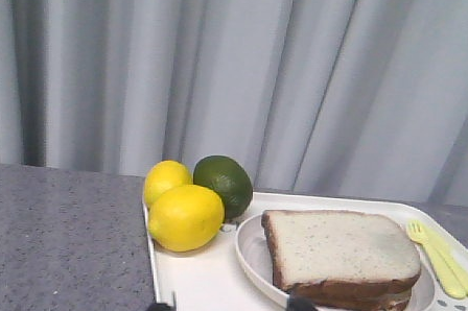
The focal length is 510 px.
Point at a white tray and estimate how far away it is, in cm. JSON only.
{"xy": [221, 307], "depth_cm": 44.2}
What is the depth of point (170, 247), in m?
0.493
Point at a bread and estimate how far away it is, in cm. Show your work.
Location: (349, 260)
Edge pixels: (272, 257), (420, 264)
Span in the image = √((420 - 272)² + (264 - 257)²) = 148 px
Physical span ≈ 13.4 cm
Depth = focal length × physical span / span in the image = 510 × 13.4 / 148 = 46.2 cm
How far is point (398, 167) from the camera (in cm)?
76.3
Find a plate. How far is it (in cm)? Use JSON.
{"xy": [250, 236], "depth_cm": 54.3}
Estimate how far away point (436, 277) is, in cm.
55.5
